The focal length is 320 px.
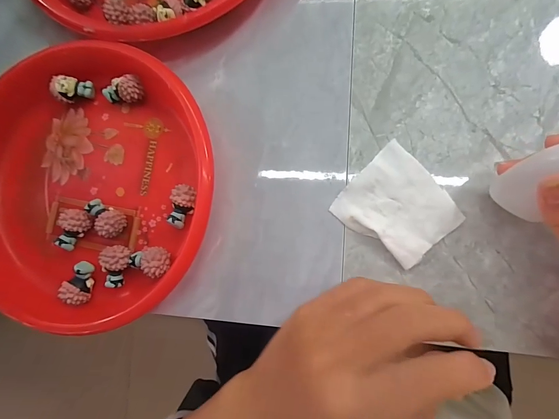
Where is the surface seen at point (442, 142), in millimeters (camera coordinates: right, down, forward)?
(106, -44, 208)

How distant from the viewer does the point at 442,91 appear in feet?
0.689

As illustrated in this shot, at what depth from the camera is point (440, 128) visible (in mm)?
209

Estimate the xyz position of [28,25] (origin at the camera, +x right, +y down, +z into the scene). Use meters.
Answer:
(-0.229, -0.168, 0.292)

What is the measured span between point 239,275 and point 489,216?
165mm

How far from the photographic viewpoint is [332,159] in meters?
0.219

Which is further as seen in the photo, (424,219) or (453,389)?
(424,219)

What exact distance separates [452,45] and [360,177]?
10.6 cm

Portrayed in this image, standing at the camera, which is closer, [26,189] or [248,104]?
[248,104]

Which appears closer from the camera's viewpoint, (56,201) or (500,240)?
(500,240)

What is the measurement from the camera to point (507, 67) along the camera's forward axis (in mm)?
205

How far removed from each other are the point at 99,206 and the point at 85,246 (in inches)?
1.38

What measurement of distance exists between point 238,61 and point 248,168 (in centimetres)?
8.1

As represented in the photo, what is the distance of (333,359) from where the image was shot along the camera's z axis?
0.142 metres

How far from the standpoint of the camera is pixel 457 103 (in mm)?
208

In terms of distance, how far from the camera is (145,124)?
0.780 ft

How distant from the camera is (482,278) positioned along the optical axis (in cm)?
19.8

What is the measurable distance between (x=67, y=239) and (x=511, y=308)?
0.295 meters

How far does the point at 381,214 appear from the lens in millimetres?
208

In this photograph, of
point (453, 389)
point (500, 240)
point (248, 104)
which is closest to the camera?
point (453, 389)

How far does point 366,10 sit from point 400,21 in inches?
0.96

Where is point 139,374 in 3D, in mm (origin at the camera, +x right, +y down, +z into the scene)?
(-545, 640, 1242)

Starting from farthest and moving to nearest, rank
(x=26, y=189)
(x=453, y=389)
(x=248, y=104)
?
(x=26, y=189), (x=248, y=104), (x=453, y=389)
